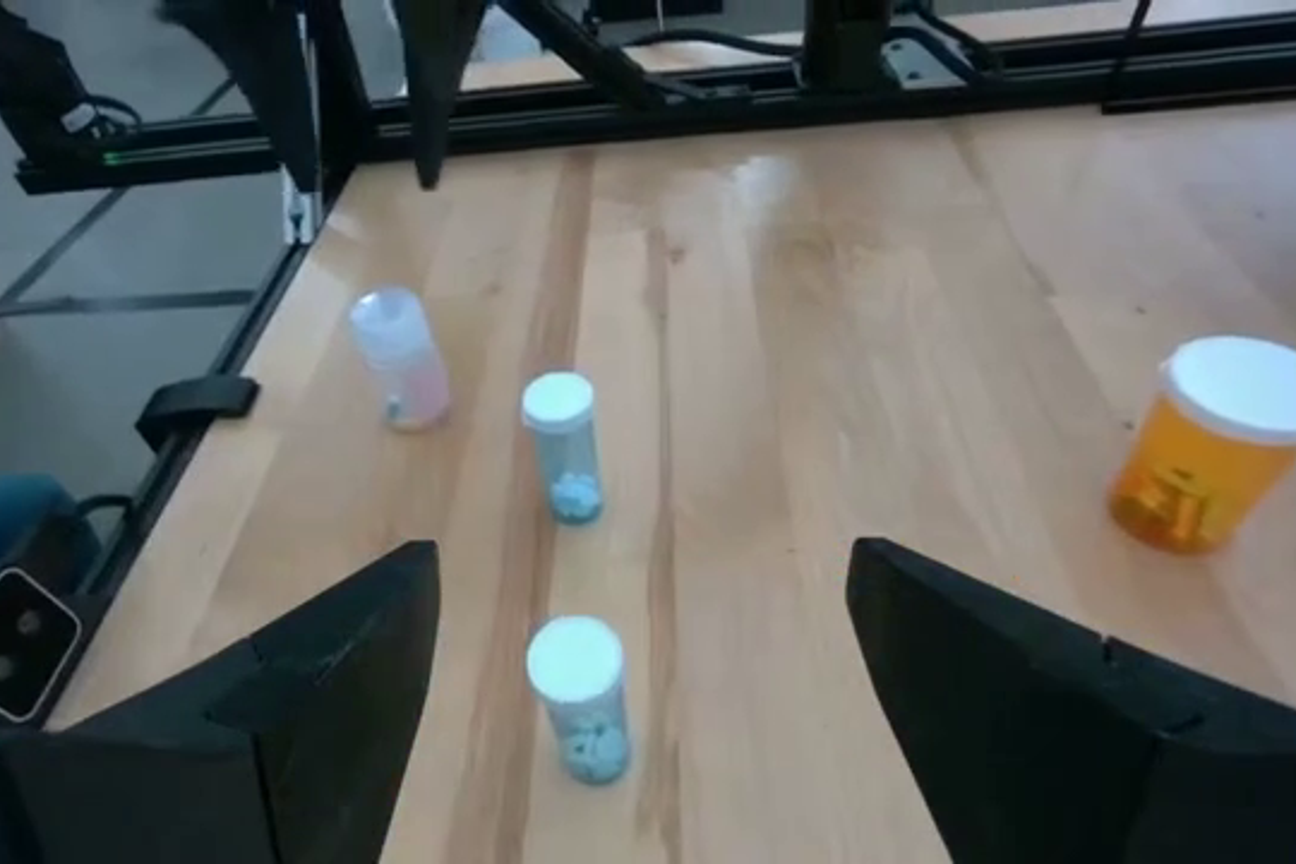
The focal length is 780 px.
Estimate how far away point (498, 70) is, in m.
0.67
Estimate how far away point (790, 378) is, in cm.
36.4
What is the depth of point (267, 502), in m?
0.35
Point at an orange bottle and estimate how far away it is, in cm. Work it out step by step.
Pixel: (1244, 404)
Edge pixels: (1183, 550), (1268, 343)
Size in pixels = sqrt((1268 - 1183)^2 + (550 - 343)^2) = 224 px
Physical size: about 7.4 cm
Depth = focal length * physical size / size in pixels = 780 * 7.4 / 224 = 25.8 cm
